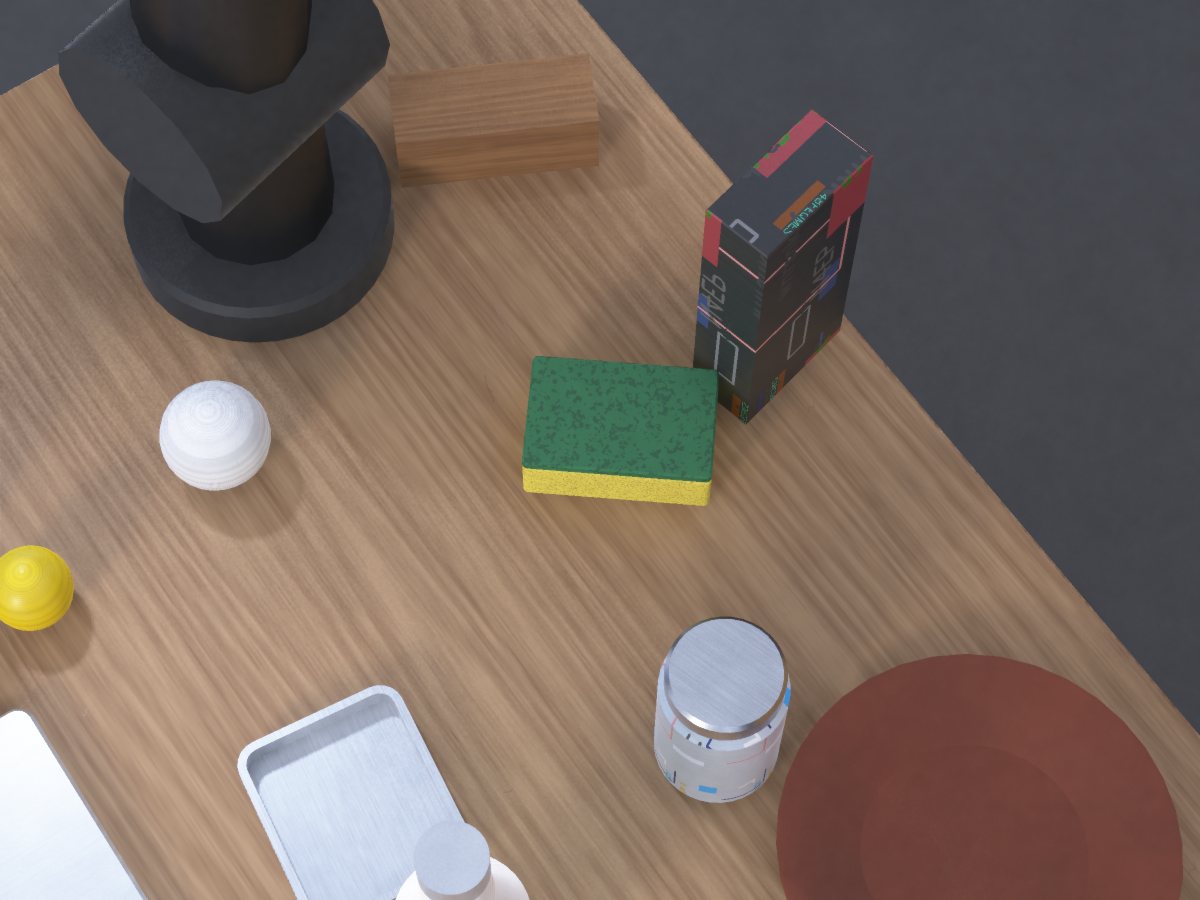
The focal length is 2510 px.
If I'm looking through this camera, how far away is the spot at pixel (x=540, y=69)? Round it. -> Approximately 137 centimetres.
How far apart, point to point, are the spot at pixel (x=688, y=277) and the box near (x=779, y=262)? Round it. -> Approximately 18 centimetres.
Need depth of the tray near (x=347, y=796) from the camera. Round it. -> Approximately 123 centimetres.
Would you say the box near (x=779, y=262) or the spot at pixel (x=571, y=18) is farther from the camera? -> The spot at pixel (x=571, y=18).
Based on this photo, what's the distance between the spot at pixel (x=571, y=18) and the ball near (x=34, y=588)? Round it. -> Approximately 46 centimetres.
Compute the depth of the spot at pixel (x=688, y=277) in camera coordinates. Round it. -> Approximately 136 centimetres.
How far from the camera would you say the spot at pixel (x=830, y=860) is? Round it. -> Approximately 121 centimetres.
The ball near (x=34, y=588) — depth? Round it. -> Approximately 124 centimetres.
